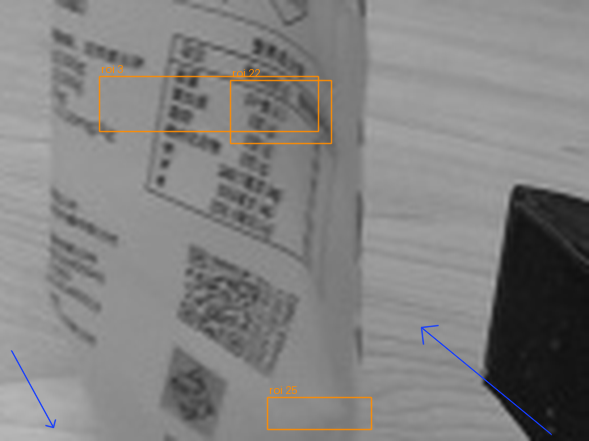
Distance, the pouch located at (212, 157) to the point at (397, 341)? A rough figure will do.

Roughly 134 millimetres.

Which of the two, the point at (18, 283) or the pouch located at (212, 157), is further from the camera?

The point at (18, 283).

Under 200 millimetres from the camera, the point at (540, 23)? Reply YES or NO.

NO.

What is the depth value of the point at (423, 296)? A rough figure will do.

Roughly 272 millimetres.

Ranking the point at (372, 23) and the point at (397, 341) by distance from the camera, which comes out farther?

The point at (372, 23).

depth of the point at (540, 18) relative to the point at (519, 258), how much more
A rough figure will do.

Roughly 333 millimetres.

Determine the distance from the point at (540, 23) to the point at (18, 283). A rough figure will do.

Roughly 279 millimetres.

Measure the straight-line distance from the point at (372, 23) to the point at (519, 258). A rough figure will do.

Roughly 326 millimetres.

